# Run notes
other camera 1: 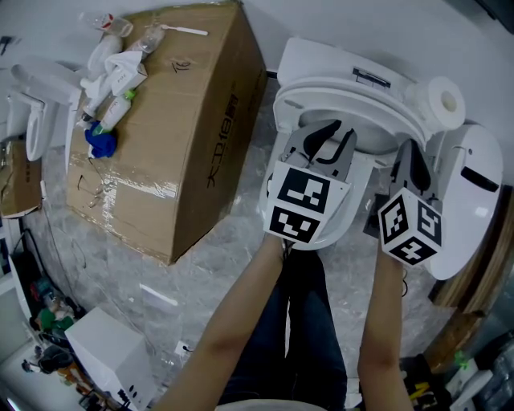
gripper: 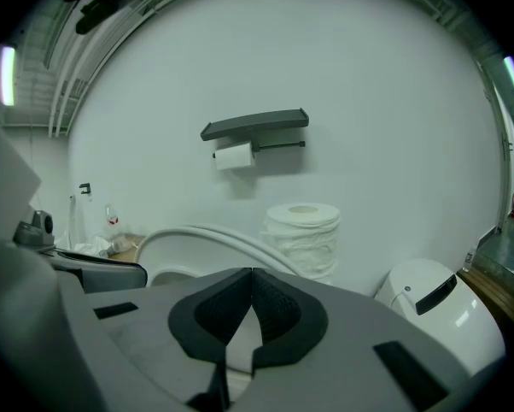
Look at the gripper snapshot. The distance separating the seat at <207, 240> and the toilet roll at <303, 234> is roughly 4 in.
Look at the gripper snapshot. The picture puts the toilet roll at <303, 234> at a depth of 6 in.
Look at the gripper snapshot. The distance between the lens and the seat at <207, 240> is 6 in.
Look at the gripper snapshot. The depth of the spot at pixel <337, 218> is 6 in.
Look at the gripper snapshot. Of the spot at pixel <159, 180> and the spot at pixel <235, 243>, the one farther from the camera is the spot at pixel <159, 180>.
